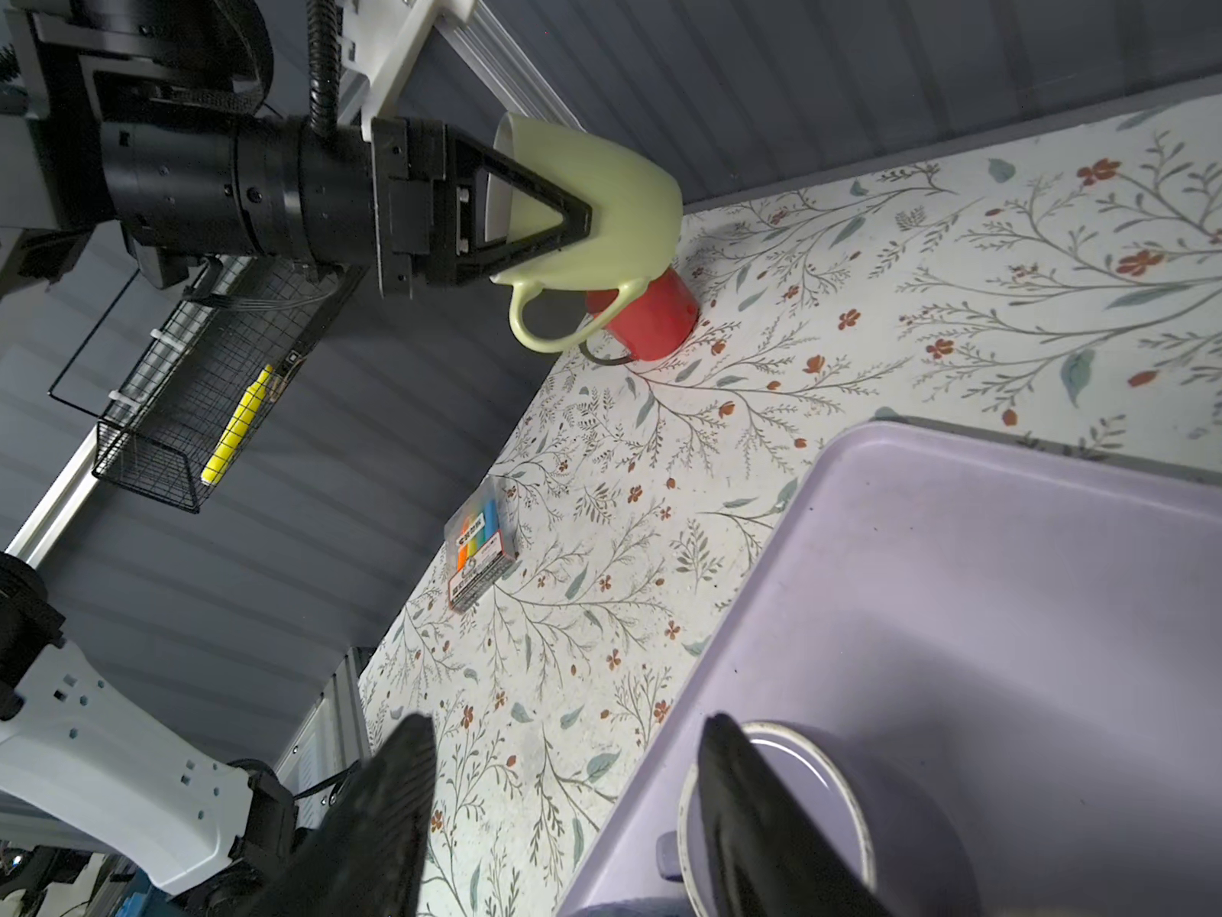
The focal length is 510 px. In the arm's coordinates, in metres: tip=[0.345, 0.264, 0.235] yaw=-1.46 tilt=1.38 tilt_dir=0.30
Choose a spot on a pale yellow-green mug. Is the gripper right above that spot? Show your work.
Pale yellow-green mug: at (627, 189)
Going straight down, the gripper lands at: (915, 896)
Error right in the picture ≈ 0.033 m, after correcting for the viewing angle (in raw pixels, the point is left of the landing spot)
Error up in the picture ≈ 0.259 m
Picture right, in the arm's axes = (cos(yaw), sin(yaw)) = (cos(-1.46), sin(-1.46)) = (0.111, -0.994)
Picture up, in the arm's axes = (-sin(yaw), cos(yaw)) = (0.994, 0.111)
Move = error right · picture right + error up · picture up = 0.033 · (0.111, -0.994) + 0.259 · (0.994, 0.111) = (0.261, -0.004) m
Goal = tip + move = (0.345, 0.264) + (0.261, -0.004) = (0.606, 0.260) m
Length of the move = √(0.261² + (-0.004)²) = 0.261 m
Lined up (within 0.02 m)? 0.261 ≥ 0.02, so no
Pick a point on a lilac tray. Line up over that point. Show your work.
Lilac tray: at (1055, 628)
Going straight down, the gripper lands at: (915, 896)
Error right in the picture ≈ 0.088 m
Error up in the picture ≈ 0.077 m
Picture right, in the arm's axes = (cos(yaw), sin(yaw)) = (cos(-1.46), sin(-1.46)) = (0.111, -0.994)
Picture up, in the arm's axes = (-sin(yaw), cos(yaw)) = (0.994, 0.111)
Move = error right · picture right + error up · picture up = 0.088 · (0.111, -0.994) + 0.077 · (0.994, 0.111) = (0.086, -0.079) m
Goal = tip + move = (0.345, 0.264) + (0.086, -0.079) = (0.431, 0.185) m
Length of the move = √(0.086² + (-0.079)²) = 0.117 m
Lined up before the move (within 0.02 m)? 0.117 ≥ 0.02, so no
